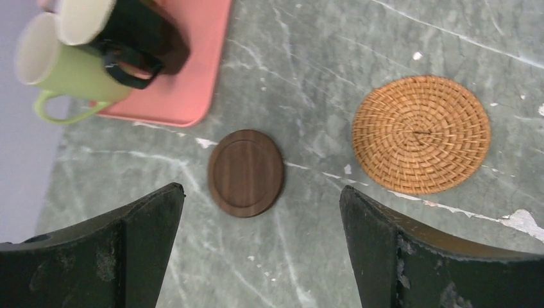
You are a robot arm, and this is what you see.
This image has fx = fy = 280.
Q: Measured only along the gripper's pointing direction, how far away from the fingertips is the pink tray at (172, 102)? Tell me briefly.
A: Approximately 7.3 inches.
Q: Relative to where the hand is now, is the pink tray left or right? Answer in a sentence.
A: I'd say left.
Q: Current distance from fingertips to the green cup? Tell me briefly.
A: My estimate: 11.0 inches.
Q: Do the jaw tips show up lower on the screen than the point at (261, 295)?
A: No.
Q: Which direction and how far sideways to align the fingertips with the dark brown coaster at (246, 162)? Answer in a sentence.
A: It comes to 0.8 inches to the left.
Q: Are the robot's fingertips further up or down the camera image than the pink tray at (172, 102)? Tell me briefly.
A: In the camera image, the robot's fingertips appear further down.
